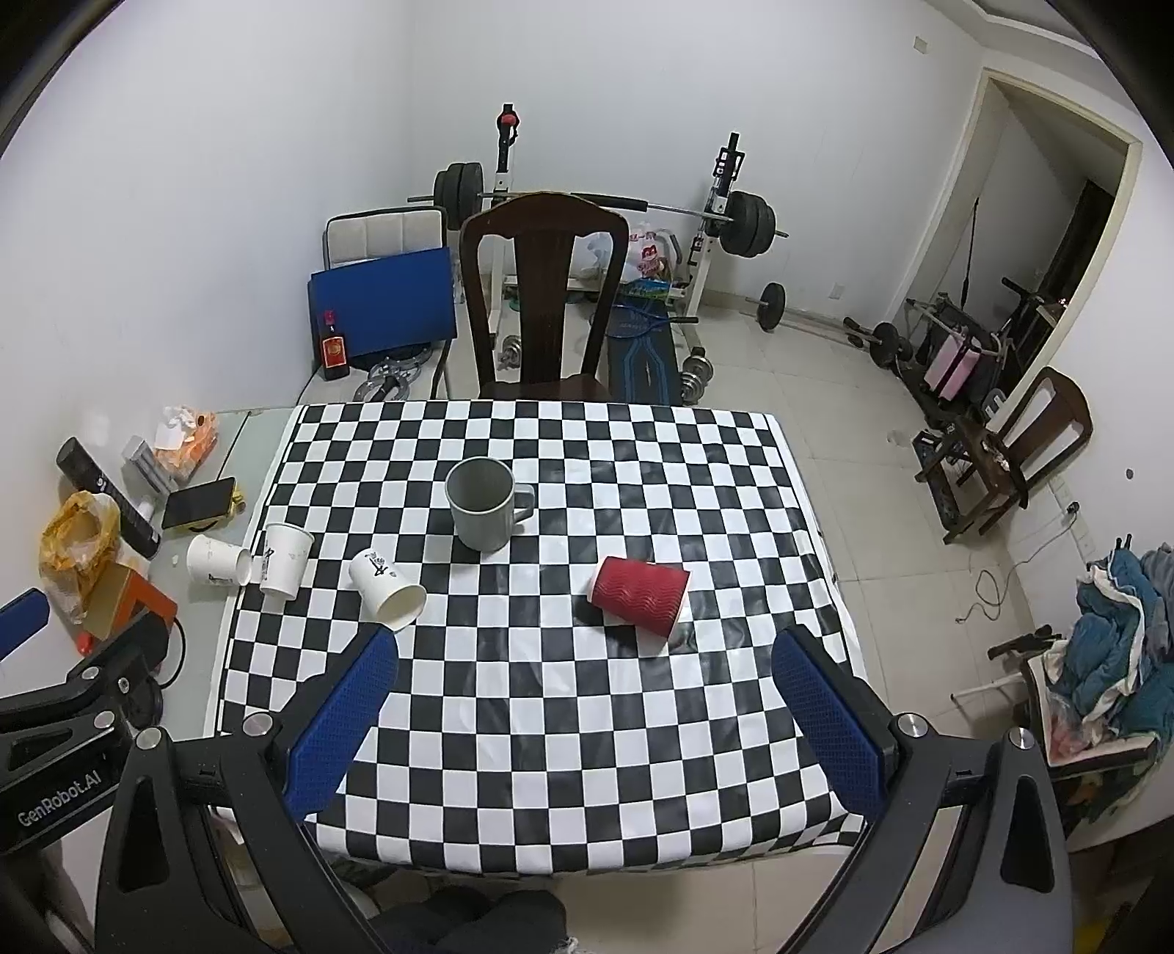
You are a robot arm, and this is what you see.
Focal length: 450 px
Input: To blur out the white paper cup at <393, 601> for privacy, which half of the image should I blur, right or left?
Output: Left.
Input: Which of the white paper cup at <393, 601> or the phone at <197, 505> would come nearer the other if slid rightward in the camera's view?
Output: The phone.
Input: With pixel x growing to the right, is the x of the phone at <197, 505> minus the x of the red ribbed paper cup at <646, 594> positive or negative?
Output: Negative.
